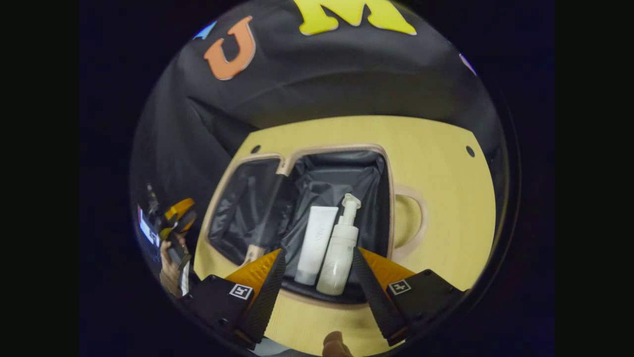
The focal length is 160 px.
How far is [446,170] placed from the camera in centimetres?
31.8

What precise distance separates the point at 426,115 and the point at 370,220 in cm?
55.1

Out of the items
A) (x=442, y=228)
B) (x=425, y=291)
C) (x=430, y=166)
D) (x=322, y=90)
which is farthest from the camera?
(x=322, y=90)

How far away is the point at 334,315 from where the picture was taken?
23.5 cm

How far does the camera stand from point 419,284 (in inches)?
2.59

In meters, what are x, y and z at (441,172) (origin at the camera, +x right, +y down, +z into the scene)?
(0.328, -0.062, 0.322)

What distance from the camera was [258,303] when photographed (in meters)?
0.07

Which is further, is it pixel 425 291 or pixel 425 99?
pixel 425 99

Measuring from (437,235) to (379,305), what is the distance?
29.7 centimetres

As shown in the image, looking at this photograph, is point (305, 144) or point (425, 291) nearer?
point (425, 291)

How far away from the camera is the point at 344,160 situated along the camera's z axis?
33.5cm

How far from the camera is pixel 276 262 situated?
120 mm

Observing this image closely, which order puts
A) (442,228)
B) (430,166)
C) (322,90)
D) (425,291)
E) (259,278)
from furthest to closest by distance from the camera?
(322,90) → (430,166) → (442,228) → (259,278) → (425,291)

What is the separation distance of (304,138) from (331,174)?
21.9cm

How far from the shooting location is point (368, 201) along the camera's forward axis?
29.8 centimetres

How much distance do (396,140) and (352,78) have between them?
27.9 cm

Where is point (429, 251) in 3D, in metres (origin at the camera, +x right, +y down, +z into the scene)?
(0.237, 0.135, 0.254)

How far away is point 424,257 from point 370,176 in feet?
0.75

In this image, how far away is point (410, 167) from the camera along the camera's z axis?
1.178 feet

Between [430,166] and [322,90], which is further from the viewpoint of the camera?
[322,90]

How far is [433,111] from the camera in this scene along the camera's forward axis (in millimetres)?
427

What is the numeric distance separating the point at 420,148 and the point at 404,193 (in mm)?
215

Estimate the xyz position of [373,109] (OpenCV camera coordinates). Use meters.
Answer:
(0.221, -0.354, 0.503)
